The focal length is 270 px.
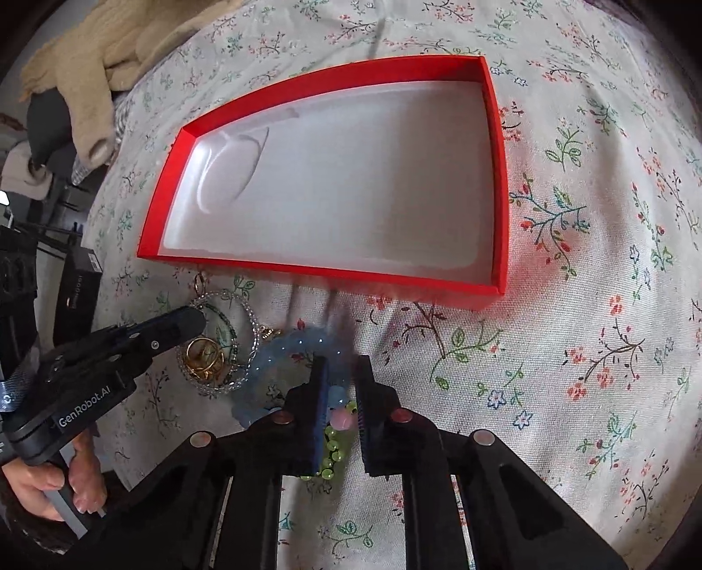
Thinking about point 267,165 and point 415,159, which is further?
point 267,165

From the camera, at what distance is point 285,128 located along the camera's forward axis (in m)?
0.118

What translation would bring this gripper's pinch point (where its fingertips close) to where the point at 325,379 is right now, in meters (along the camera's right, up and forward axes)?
(-0.008, 0.003, -0.025)

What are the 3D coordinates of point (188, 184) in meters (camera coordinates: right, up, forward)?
(-0.100, 0.072, 0.143)

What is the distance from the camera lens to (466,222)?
7.5 centimetres

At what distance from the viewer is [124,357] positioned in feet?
0.311

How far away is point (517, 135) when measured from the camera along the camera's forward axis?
0.107 metres

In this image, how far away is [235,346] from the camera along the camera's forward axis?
156 mm

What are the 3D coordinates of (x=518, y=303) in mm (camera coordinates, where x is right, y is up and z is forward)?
(75, -3, 98)

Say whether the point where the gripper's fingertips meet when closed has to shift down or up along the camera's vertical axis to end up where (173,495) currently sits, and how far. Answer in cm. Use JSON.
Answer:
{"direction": "down", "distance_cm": 1.7}

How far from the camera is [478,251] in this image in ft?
0.234

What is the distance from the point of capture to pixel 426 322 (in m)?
0.113

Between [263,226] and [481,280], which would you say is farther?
[263,226]

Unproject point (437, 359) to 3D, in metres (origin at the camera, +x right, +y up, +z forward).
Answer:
(0.040, -0.027, 0.108)

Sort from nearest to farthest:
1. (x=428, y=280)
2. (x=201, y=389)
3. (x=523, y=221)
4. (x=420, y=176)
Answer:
(x=428, y=280) → (x=420, y=176) → (x=523, y=221) → (x=201, y=389)

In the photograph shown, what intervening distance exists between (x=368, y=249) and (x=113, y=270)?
307mm

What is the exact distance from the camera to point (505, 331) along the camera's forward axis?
98 mm

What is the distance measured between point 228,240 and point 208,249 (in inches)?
0.61

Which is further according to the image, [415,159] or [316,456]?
[415,159]

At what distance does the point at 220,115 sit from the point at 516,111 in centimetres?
17.7

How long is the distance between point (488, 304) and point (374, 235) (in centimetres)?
5.8

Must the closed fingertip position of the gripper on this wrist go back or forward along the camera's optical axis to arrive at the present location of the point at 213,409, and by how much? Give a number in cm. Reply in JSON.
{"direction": "forward", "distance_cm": 2.4}

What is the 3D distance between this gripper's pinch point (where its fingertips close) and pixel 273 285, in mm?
64

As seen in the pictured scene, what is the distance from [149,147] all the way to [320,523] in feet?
1.407

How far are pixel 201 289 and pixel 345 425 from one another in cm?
13.3

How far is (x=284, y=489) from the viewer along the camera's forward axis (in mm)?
128

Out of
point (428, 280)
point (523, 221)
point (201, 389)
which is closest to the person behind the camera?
point (428, 280)
